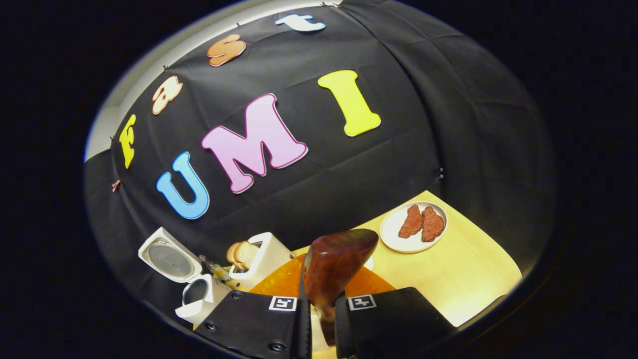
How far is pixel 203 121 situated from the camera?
0.463 meters

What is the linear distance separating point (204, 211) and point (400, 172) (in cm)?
89.1

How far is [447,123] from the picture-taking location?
47.5 centimetres

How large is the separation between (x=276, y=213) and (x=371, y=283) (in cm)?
57.5

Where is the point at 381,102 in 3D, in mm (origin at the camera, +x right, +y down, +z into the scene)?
(244, -366, 527)

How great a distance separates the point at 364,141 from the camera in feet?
1.861

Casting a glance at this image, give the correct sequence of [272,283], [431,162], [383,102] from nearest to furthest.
[272,283] → [383,102] → [431,162]

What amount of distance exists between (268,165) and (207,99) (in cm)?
43.3

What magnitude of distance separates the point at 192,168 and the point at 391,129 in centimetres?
84.6

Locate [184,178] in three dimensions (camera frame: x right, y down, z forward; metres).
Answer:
(-0.597, -0.027, 0.513)

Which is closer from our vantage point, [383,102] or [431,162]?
[383,102]

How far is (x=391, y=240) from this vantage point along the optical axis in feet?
1.262

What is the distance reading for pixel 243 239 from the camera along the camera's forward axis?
2.087ft

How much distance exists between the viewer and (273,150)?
543 mm

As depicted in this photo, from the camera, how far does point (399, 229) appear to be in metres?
0.413

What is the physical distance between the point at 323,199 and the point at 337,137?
0.889 ft

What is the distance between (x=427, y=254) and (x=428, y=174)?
1.672ft

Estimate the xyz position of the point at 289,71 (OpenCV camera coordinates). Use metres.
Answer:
(-0.115, -0.489, 0.456)

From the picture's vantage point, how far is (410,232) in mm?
367

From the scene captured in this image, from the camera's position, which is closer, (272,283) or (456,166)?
(272,283)

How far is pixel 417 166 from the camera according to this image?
0.625 meters

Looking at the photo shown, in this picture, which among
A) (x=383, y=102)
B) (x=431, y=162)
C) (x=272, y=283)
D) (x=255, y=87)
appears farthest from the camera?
(x=431, y=162)

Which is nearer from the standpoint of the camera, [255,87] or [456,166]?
[255,87]
